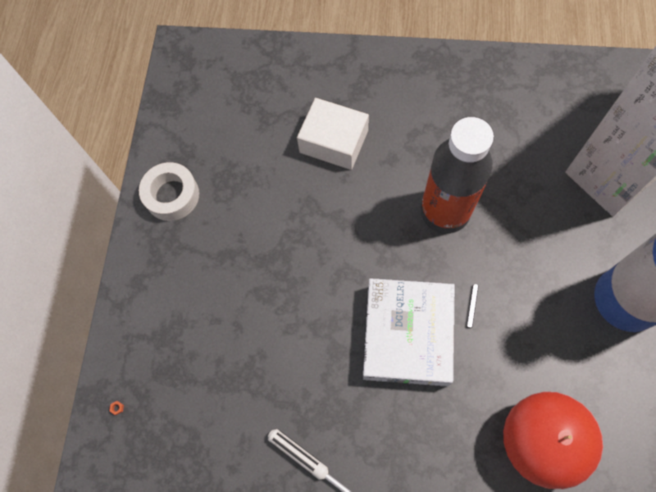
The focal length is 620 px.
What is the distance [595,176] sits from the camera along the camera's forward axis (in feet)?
1.829

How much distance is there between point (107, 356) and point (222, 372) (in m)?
0.106

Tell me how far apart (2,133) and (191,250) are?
381 millimetres

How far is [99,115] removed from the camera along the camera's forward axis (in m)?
1.670

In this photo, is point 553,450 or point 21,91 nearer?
point 553,450

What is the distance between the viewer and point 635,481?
500 millimetres

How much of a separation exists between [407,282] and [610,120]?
20.9 cm

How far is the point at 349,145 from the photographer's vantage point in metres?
0.577

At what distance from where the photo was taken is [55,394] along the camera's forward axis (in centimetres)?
97.2

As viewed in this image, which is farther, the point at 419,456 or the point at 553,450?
the point at 419,456

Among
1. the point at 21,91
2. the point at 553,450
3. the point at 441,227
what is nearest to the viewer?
the point at 553,450

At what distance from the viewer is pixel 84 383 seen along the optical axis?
1.790 feet

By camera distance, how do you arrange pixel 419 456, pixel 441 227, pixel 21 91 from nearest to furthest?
1. pixel 419 456
2. pixel 441 227
3. pixel 21 91

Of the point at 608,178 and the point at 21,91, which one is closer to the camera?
the point at 608,178

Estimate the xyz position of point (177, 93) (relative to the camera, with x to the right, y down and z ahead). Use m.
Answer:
(-0.156, -0.159, 0.642)

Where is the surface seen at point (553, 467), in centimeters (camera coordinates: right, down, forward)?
(16.4, 16.1, 44.9)

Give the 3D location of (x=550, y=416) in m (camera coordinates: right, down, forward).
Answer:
(0.165, 0.127, 0.458)

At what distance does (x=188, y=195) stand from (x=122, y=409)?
0.200 metres

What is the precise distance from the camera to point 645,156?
1.602 ft

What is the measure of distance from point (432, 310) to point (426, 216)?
0.091m

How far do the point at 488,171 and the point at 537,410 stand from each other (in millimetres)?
185

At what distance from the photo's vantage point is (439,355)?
0.514m

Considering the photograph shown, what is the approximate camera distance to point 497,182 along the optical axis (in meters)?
0.593
